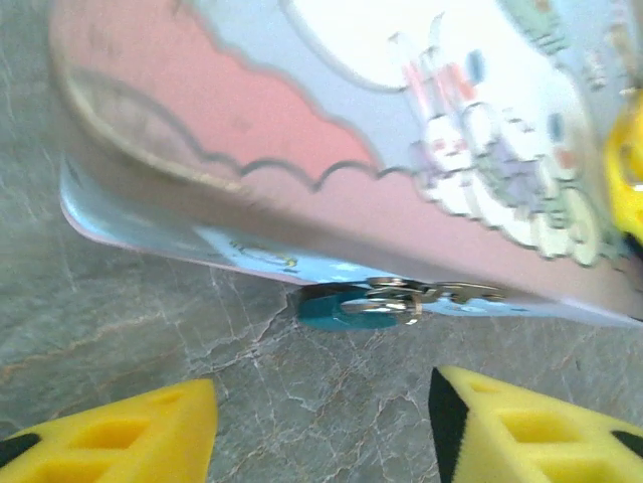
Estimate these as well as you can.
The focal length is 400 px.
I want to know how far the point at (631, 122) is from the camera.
About 9.2 cm.
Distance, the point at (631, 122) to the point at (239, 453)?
About 13.7 cm.
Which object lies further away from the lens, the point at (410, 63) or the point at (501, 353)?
The point at (501, 353).
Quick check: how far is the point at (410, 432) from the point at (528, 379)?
About 9.3 cm.
